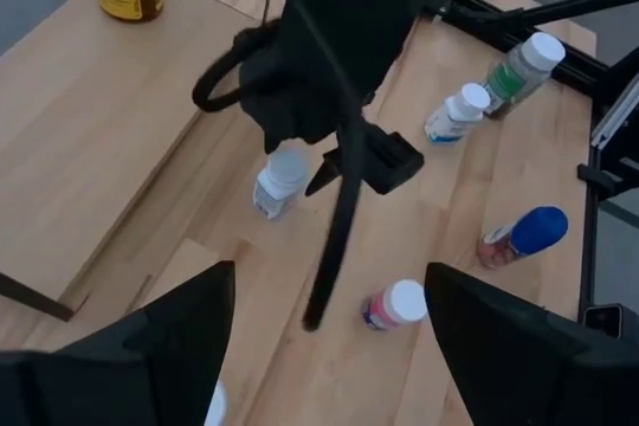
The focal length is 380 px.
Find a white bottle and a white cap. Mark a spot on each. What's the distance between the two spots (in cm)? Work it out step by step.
White bottle: at (450, 123), depth: about 49.9 cm
White cap: at (542, 49), depth: about 50.4 cm
Gap across the image: about 16.2 cm
Depth gap = 50.4 - 49.9 = 0.5 cm
Straight-line distance = sqrt(gap across the image^2 + depth gap^2) = sqrt(16.2^2 + 0.5^2) = 16.2 cm
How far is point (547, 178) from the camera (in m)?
0.567
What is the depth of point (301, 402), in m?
0.370
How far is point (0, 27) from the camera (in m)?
1.374
